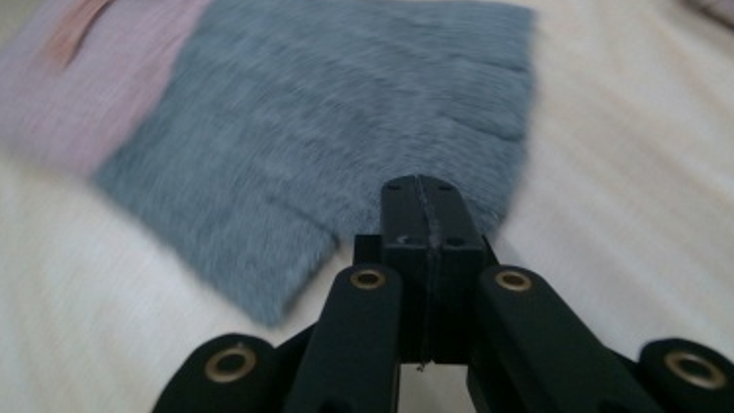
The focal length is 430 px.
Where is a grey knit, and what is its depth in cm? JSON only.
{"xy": [341, 92], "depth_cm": 11.6}
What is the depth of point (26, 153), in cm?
13.3
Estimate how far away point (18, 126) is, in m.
0.14
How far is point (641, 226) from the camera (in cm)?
11.7
